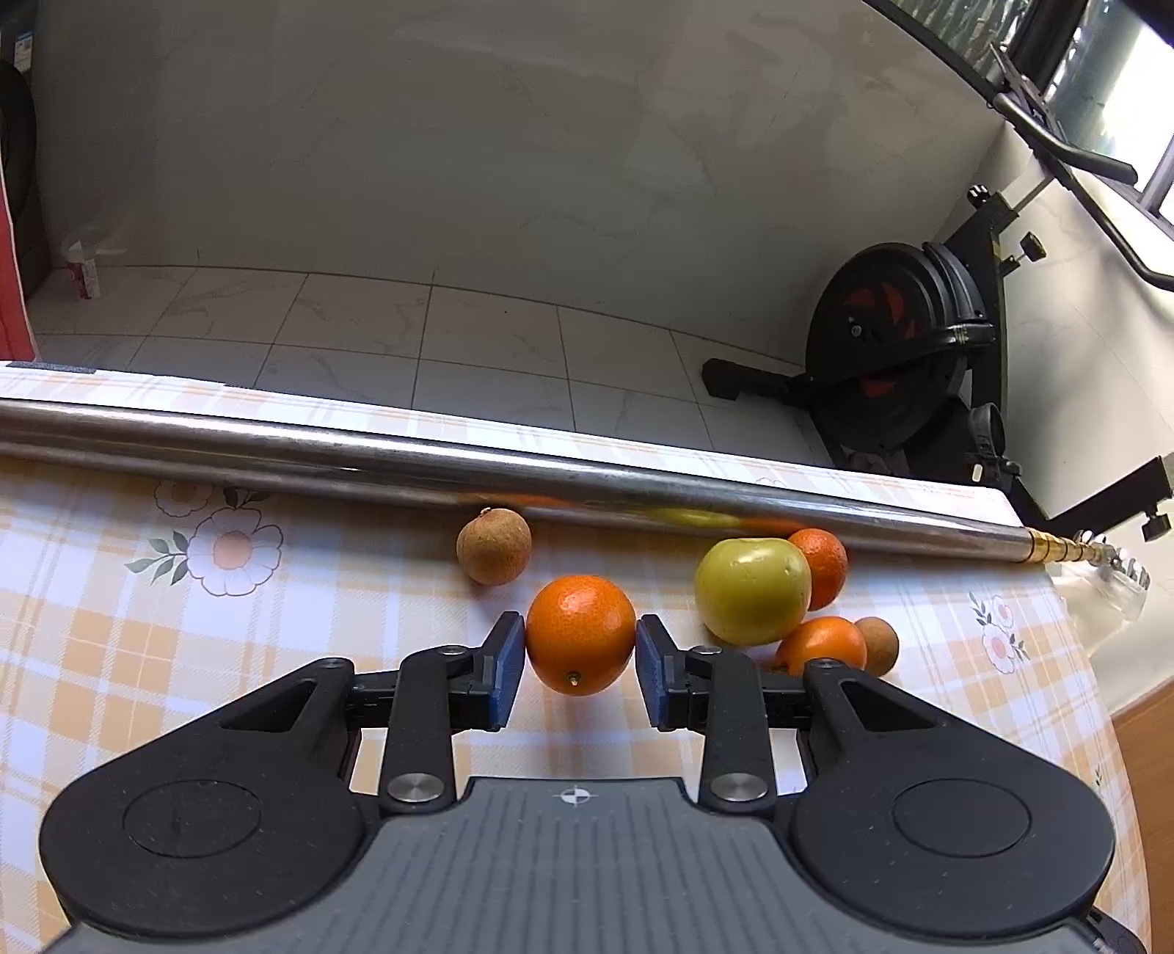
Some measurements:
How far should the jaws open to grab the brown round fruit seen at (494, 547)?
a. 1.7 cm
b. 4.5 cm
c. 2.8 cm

c.

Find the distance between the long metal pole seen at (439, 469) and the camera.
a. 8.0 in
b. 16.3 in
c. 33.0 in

a.

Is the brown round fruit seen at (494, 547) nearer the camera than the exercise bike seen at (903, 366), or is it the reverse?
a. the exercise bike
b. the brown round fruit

b.

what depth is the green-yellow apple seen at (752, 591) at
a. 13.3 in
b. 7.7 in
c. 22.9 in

b.

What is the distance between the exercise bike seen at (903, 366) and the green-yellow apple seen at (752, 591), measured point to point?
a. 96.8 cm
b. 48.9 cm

a.

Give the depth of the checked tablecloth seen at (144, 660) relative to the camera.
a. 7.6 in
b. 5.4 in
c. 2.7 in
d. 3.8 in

b.

